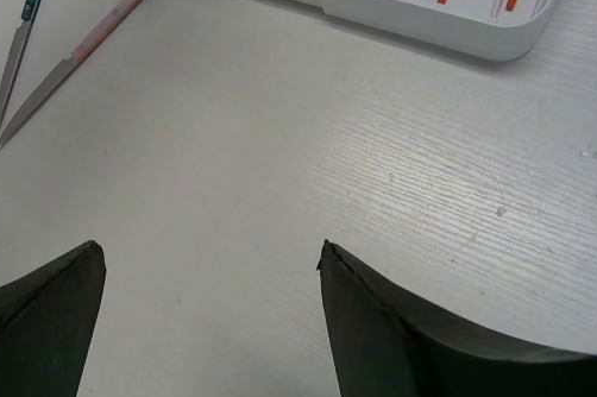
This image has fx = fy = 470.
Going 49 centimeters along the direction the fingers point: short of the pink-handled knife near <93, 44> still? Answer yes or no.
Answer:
no
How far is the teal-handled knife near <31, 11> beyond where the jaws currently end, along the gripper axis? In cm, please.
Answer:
36.3
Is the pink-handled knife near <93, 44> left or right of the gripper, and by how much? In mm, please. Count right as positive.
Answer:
-122
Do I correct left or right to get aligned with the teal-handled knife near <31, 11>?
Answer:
left
